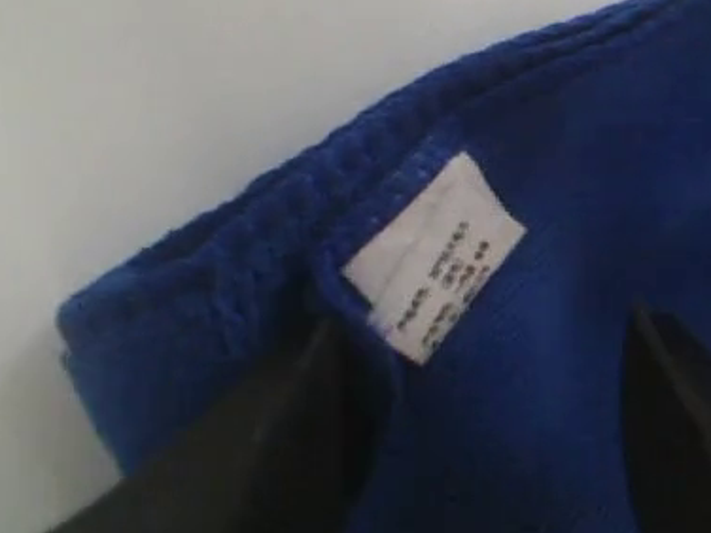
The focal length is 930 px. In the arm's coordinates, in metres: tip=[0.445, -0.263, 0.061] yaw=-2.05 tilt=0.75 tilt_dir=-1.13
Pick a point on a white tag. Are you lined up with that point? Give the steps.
White tag: at (435, 257)
Where the gripper would land, going straight down: (429, 375)
Gap right in the picture ~ -0.003 m
Gap up in the picture ~ 0.017 m
Picture right, in the arm's axes = (cos(yaw), sin(yaw)) = (cos(-2.05), sin(-2.05)) = (-0.461, -0.887)
Picture up, in the arm's axes = (-sin(yaw), cos(yaw)) = (0.887, -0.461)
Move = gap right * picture right + gap up * picture up = -0.003 * (-0.461, -0.887) + 0.017 * (0.887, -0.461) = (0.016, -0.005) m
Target = tip + move = (0.445, -0.263) + (0.016, -0.005) = (0.461, -0.268) m
Length of the move = sqrt(0.016**2 + (-0.005)**2) = 0.017 m
Lined up (within 0.02 m)? 0.017 < 0.02, so yes
